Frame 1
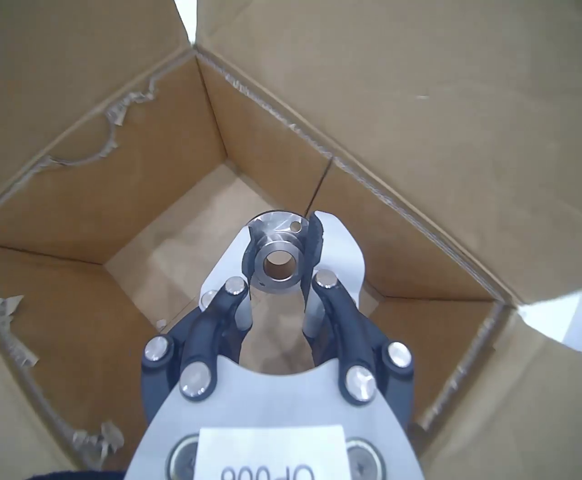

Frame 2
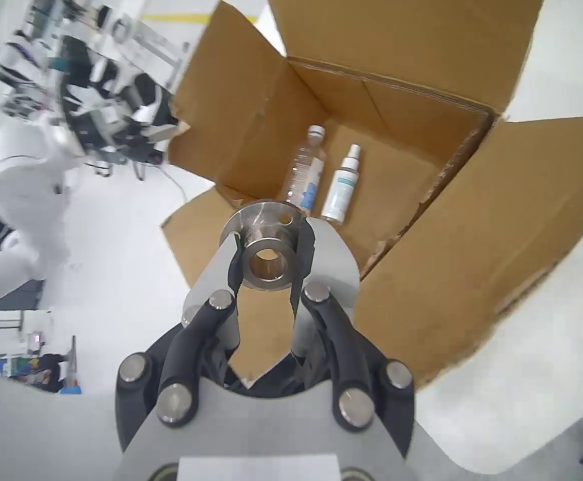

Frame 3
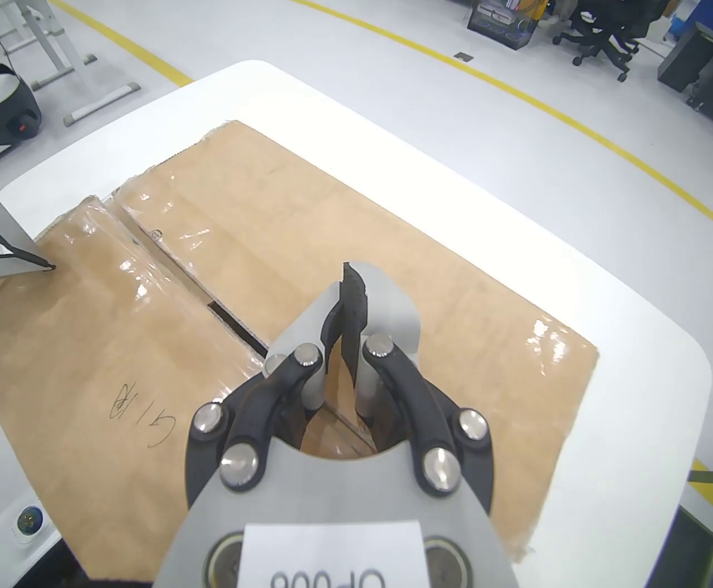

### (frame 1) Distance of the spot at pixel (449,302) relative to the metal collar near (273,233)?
6.1 inches

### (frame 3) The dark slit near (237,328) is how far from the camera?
5.7 inches

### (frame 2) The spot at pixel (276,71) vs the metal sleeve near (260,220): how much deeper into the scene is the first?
9.5 inches

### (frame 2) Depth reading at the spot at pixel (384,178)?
16.1 inches

